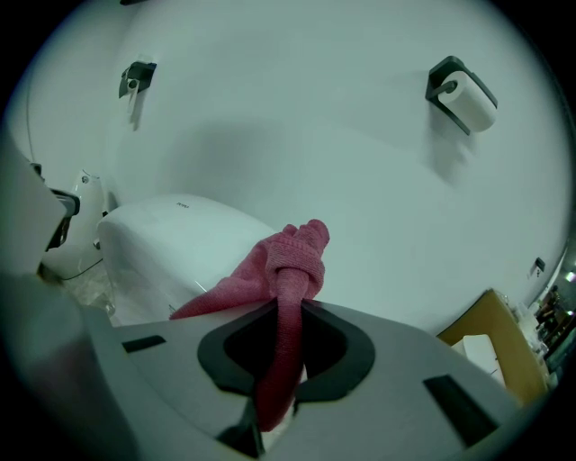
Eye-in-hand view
What's the as-the-crow-flies distance from the pink cloth near (291, 256) to the spot at (282, 273), in centimetres? Return JSON. -> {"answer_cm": 1.5}
Estimate how far from the lens the pink cloth near (291, 256) is. (Unit: centimetres) Return JSON. -> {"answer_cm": 10.5}
Judging from the image, how far is the spot at (283, 284) from the spot at (305, 137), in centimetres? Return JSON. -> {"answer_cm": 29.5}
depth of the spot at (294, 326)
(Unit: centimetres) Return JSON. -> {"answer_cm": 8.8}
Is the spot at (282, 273) or the spot at (305, 137) the nearer one? Return JSON. -> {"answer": "spot at (282, 273)"}
Which sits closer to the camera, the spot at (274, 257) or the spot at (391, 256), in this frame? Return JSON. -> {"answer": "spot at (274, 257)"}
Estimate depth: the spot at (283, 284). (Unit: centimetres) Return JSON. -> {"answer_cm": 9.9}
How far back from the lens is the spot at (311, 241), in centimetres? Return JSON. -> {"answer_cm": 11.9}
